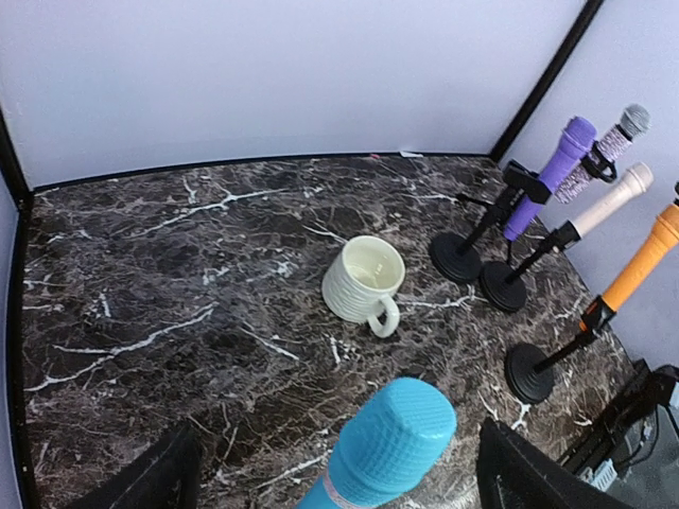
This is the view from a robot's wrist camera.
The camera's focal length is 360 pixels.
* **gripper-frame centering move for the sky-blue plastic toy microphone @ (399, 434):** 0.024 m to the right and 0.030 m down
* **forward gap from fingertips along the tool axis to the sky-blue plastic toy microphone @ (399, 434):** 0.028 m
